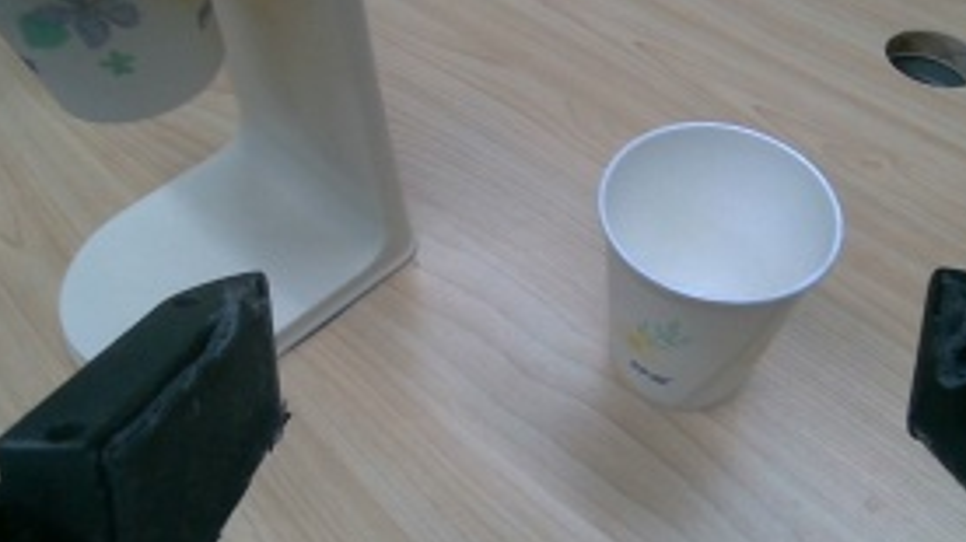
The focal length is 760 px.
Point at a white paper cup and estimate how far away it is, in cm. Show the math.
Position in the image: (722, 211)
Endpoints: (714, 125), (734, 389)
Apparent size = √((734 − 714)² + (389 − 125)²) = 265 px
Actual size ≈ 8.8 cm
Depth = focal length × actual size / apparent size = 760 × 8.8 / 265 = 25.2 cm
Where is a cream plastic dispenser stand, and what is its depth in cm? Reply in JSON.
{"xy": [288, 208], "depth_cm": 31.9}
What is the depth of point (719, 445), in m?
0.262
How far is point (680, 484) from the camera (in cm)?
25.3
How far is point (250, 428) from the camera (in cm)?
8.4
